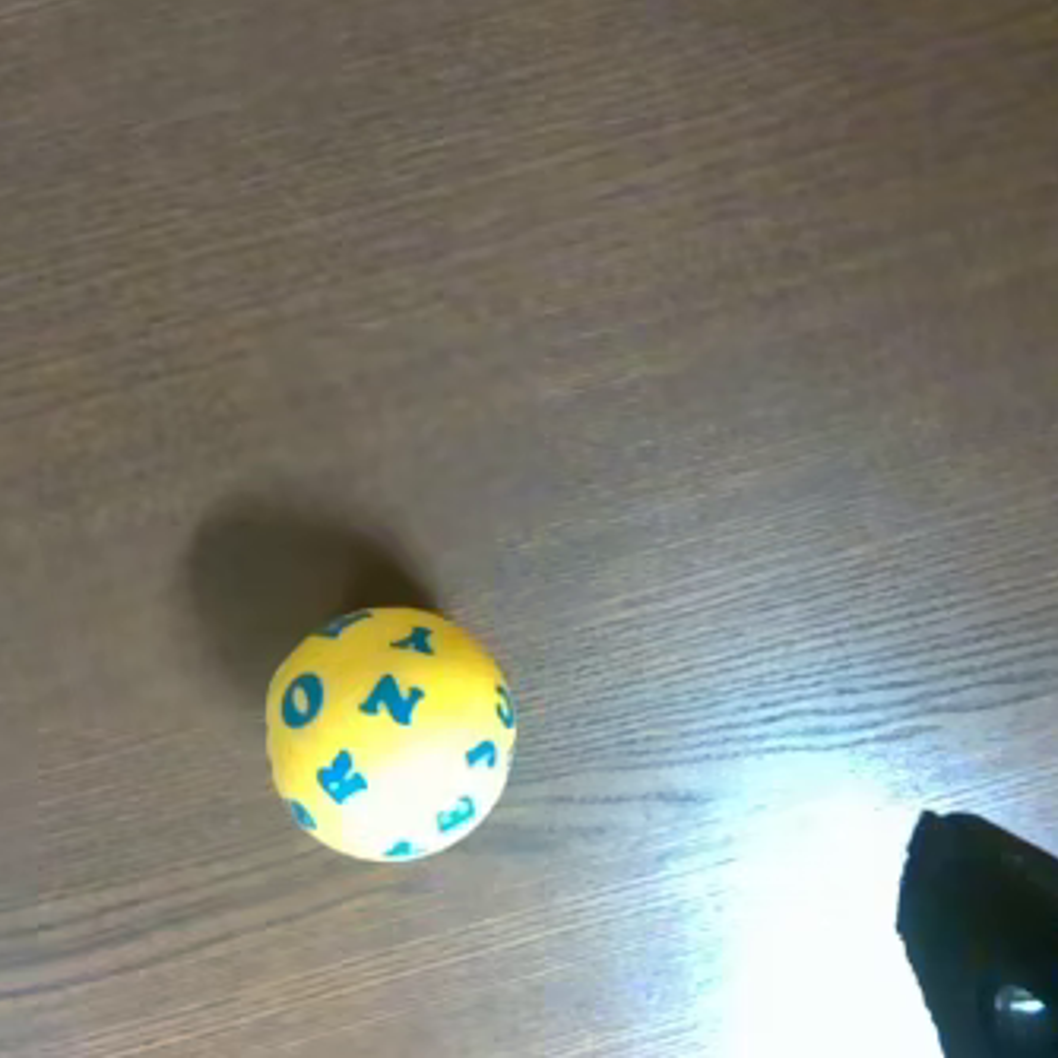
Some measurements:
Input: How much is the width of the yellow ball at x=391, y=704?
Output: 6.2 centimetres
